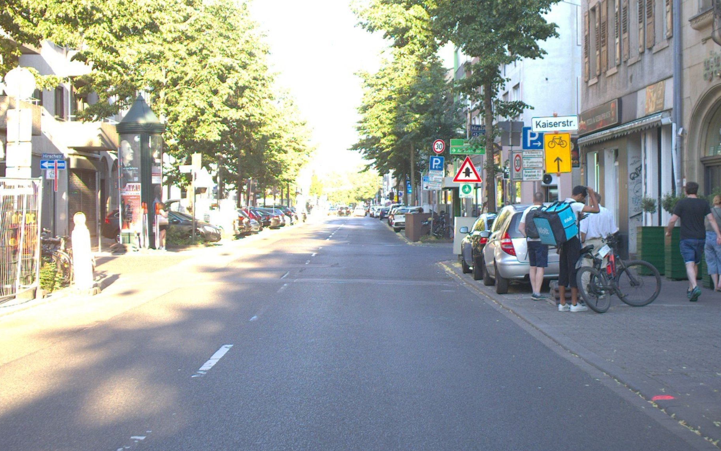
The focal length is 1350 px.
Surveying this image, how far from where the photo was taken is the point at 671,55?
30688 mm

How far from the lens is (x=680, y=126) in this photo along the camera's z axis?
3034 centimetres

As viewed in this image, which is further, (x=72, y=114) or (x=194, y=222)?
(x=72, y=114)

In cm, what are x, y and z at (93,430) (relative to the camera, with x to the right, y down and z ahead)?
(-183, 139, 922)

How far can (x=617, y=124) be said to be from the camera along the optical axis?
118 feet

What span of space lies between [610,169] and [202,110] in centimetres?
1583

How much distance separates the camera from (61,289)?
2469cm

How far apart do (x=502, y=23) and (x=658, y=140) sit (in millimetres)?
4696

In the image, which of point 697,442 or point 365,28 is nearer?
point 697,442

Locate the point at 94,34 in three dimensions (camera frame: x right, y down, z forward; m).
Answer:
(-4.93, -3.51, 25.00)

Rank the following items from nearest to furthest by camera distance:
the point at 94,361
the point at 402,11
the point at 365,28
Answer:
the point at 94,361
the point at 402,11
the point at 365,28

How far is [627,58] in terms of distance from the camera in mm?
36618

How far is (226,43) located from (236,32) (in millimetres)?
780

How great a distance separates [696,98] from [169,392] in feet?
64.7

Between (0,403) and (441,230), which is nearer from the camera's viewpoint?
(0,403)

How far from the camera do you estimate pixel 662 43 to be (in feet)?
103

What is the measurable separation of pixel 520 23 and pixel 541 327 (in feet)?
51.7

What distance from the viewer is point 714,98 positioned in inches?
1063

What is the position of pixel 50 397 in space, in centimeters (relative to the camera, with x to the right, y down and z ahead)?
(-249, 137, 1081)

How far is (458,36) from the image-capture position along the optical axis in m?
32.7

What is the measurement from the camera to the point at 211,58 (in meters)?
49.7

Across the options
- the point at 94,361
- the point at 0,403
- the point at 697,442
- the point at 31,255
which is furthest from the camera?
the point at 31,255

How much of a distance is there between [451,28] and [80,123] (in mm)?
28759
